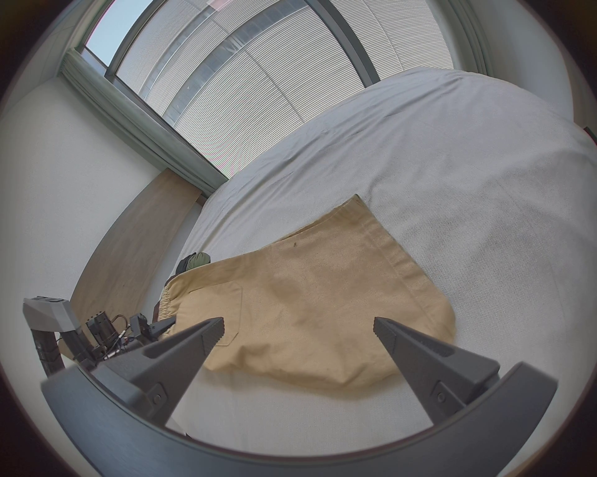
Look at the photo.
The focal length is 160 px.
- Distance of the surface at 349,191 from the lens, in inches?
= 11.9
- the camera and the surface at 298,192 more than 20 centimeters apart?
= Yes
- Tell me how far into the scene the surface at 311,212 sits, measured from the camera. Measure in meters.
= 0.338
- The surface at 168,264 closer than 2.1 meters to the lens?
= Yes
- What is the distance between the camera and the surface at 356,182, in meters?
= 0.304
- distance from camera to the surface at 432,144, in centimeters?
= 23.1
